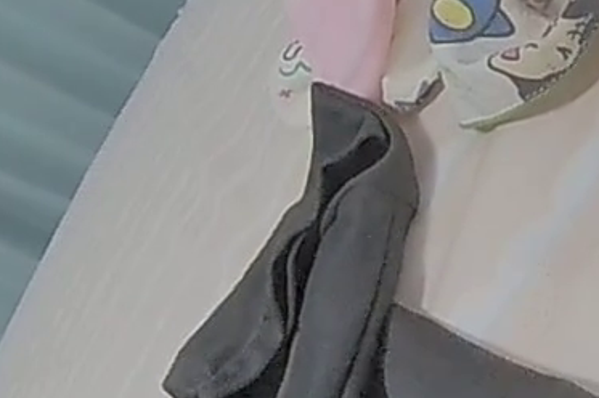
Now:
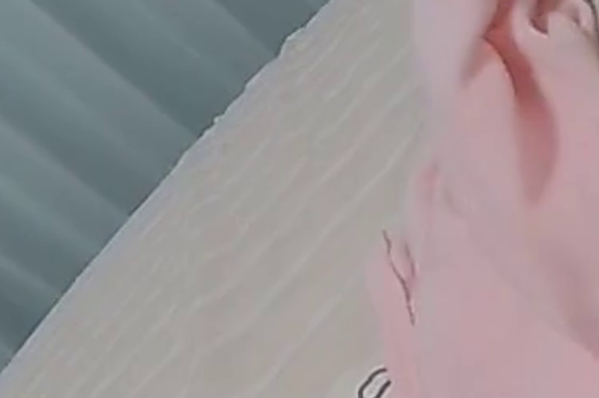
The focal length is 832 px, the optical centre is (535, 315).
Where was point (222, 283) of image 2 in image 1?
[204, 97]
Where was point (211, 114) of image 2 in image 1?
[174, 18]
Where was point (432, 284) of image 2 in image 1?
out of view
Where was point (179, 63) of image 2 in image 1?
out of view
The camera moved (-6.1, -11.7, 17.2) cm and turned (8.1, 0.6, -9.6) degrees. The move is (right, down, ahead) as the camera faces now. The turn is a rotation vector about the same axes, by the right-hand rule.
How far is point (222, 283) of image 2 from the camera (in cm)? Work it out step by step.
In image 1: (204, 97)
Lens distortion: too large to triangulate
Estimated depth ~ 53.7 cm
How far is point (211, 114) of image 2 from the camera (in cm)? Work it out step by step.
In image 1: (174, 18)
Lens distortion: too large to triangulate
Estimated depth ~ 133.6 cm
